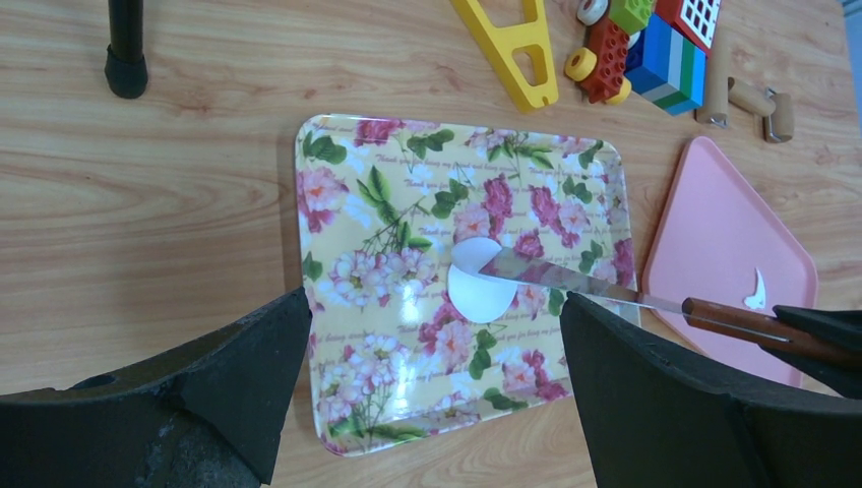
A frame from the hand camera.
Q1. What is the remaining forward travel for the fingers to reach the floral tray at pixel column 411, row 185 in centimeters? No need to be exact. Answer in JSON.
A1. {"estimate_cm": 15}

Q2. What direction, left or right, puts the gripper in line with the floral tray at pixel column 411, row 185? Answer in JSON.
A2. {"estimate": "left"}

